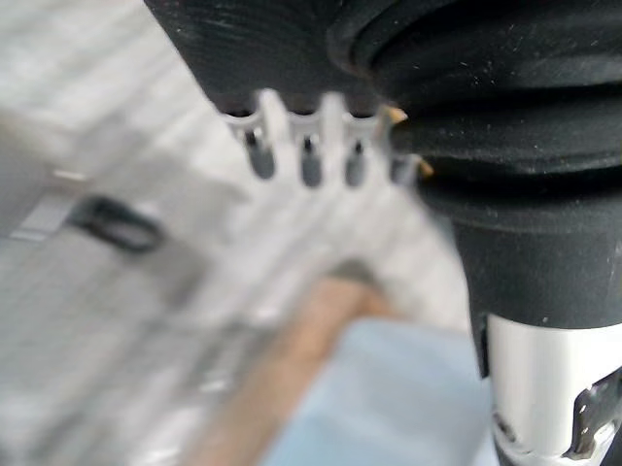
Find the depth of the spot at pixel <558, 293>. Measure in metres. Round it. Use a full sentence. From the viewpoint of this photo, the spot at pixel <558, 293> is 0.07m away.
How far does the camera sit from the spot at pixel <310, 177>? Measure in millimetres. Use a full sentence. The camera sees the spot at pixel <310, 177> at a depth of 197mm.
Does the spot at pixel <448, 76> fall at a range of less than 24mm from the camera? No
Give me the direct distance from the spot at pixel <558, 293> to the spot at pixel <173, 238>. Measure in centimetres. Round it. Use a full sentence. The vector from the spot at pixel <558, 293> to the spot at pixel <173, 238> has a length of 59cm.
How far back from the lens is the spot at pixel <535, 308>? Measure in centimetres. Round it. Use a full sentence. Along the camera's viewing axis, the spot at pixel <535, 308> is 7cm out.
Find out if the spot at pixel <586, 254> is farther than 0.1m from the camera No
